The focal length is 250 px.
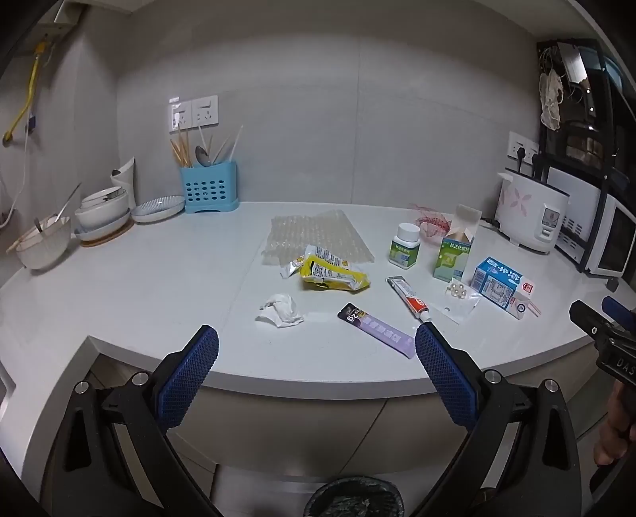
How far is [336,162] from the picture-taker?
0.617m

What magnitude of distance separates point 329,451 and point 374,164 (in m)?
0.699

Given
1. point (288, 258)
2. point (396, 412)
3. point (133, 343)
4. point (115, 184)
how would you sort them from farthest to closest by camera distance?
1. point (115, 184)
2. point (288, 258)
3. point (396, 412)
4. point (133, 343)

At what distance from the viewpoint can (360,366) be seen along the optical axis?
226 mm

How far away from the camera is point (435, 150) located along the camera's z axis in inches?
22.80

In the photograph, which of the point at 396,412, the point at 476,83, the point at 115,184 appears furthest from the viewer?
the point at 115,184

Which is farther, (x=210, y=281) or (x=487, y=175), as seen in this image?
(x=487, y=175)

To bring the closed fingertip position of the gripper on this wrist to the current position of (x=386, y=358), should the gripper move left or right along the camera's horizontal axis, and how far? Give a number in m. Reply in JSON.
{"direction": "right", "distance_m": 0.073}

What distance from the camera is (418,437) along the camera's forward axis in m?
0.358

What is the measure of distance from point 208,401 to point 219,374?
126mm

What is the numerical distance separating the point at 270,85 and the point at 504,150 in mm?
731

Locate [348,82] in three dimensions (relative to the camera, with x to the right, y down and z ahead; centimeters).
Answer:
(8.2, -46.0, 50.3)

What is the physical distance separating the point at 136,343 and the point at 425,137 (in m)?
0.759

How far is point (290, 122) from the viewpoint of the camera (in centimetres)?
56.3

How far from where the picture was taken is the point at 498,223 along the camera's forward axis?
1.849 ft

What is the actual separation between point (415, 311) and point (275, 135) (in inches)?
21.53

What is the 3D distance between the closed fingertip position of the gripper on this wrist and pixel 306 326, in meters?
0.150

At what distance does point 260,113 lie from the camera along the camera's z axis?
550 millimetres

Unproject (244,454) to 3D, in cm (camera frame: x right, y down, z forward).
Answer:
(-17.8, 48.0, 45.0)

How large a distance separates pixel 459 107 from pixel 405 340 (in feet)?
2.170

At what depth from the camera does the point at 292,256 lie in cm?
41.0

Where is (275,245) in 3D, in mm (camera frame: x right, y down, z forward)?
(-75, -29, 443)

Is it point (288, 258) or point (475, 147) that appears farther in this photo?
point (475, 147)

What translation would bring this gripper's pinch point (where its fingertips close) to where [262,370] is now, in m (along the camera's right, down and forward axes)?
(-0.052, 0.071, 0.088)

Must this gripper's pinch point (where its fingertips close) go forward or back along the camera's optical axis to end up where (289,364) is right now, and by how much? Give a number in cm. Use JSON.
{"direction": "forward", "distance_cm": 9.7}

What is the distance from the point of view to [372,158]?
0.606 metres
